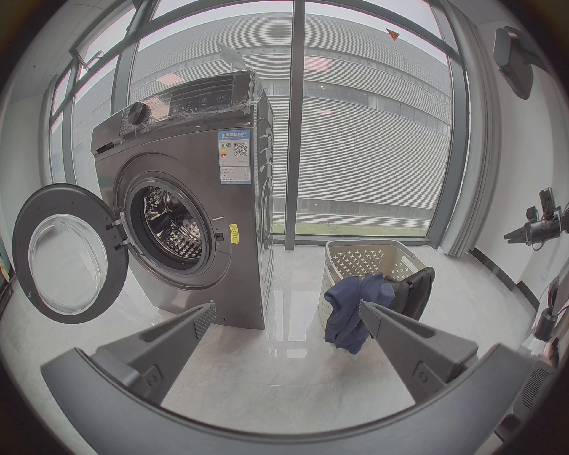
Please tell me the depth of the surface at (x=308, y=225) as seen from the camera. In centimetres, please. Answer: roughly 125.6 centimetres
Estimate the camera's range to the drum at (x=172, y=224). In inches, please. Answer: roughly 27.1 inches
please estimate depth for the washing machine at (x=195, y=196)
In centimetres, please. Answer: roughly 34.1 centimetres
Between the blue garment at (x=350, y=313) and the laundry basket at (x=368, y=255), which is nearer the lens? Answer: the blue garment
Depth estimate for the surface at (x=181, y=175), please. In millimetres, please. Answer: roughly 315 millimetres
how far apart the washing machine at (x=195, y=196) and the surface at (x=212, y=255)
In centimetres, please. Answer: roughly 17.2 centimetres
